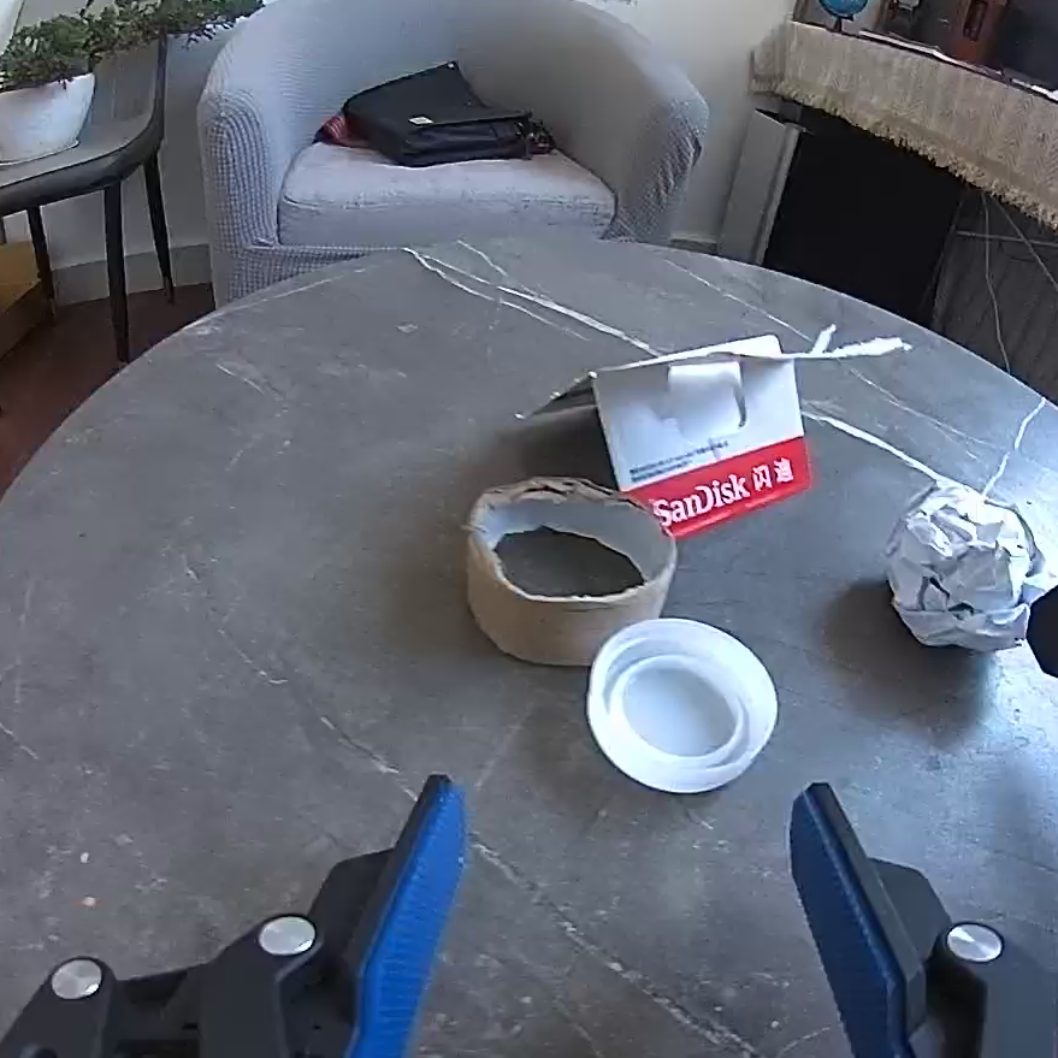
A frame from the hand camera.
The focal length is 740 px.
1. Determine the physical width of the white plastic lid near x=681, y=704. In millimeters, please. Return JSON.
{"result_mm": 41}
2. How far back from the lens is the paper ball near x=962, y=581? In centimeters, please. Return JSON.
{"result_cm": 17.4}
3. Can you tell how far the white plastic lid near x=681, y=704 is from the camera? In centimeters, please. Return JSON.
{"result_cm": 16.3}
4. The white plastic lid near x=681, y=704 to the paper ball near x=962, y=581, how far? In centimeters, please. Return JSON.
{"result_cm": 7.9}
